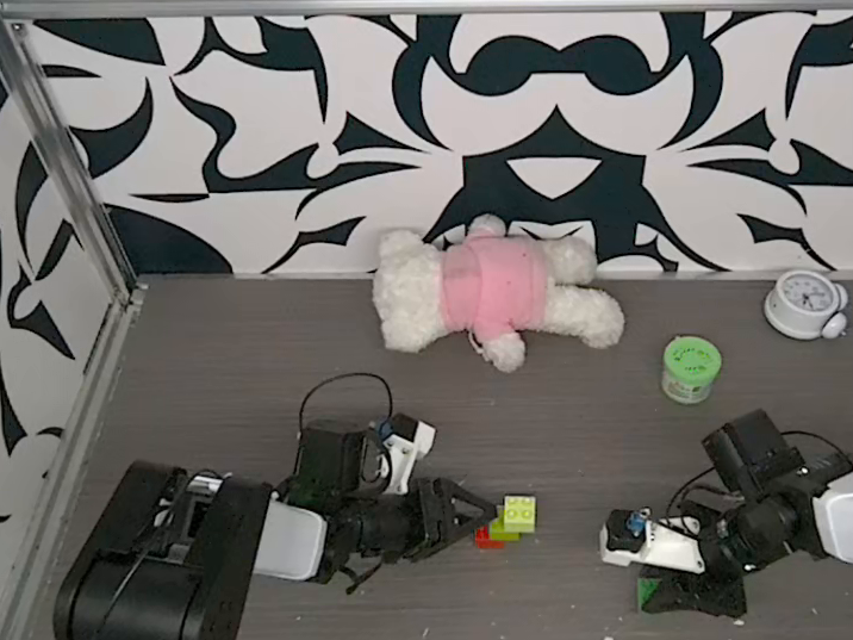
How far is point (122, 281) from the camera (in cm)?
124.8
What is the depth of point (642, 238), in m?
1.234
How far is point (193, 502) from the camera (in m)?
0.602
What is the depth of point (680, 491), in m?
0.820
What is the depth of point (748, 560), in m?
0.791
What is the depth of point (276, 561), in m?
0.683
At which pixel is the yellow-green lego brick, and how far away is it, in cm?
(517, 516), 93.8 cm
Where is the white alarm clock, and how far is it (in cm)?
(805, 303), 116.0 cm
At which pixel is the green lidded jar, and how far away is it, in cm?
(692, 361), 108.5 cm
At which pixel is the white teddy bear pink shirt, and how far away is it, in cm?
(495, 289), 109.9 cm
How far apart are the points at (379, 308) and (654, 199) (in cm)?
38.8
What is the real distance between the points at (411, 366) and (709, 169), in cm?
45.4
